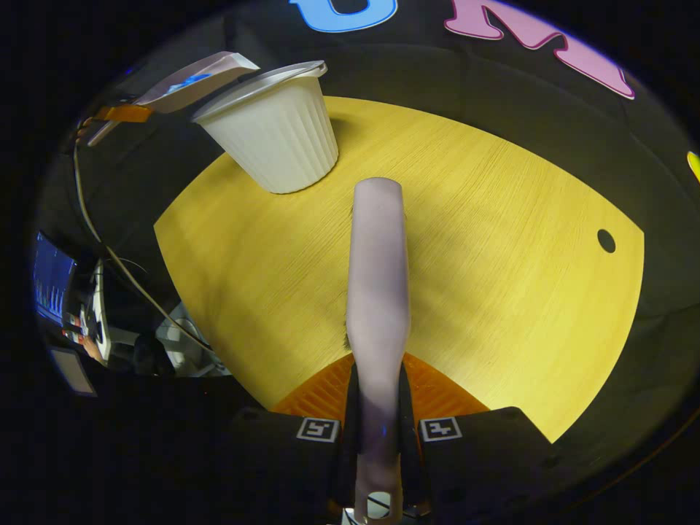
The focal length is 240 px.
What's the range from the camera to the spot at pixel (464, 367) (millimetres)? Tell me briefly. About 240 mm.
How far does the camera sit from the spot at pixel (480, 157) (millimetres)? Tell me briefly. About 356 mm.
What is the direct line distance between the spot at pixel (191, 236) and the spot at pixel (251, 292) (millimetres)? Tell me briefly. That's roughly 249 mm.
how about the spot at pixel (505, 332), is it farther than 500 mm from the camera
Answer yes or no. No.
